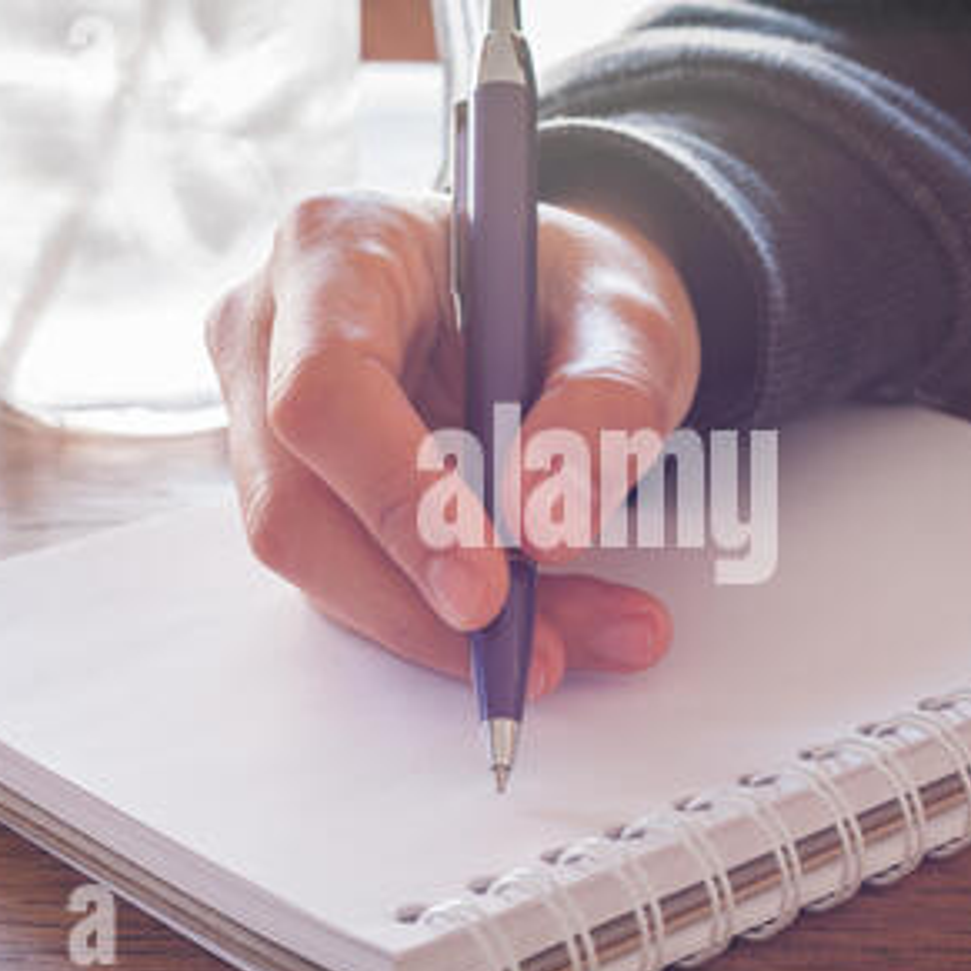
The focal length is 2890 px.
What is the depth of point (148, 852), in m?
0.422
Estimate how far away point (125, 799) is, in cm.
42.8
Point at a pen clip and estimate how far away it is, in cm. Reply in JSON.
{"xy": [458, 215], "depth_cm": 47.5}
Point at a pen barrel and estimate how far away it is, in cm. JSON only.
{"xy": [498, 355], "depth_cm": 46.8}
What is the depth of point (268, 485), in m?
0.478
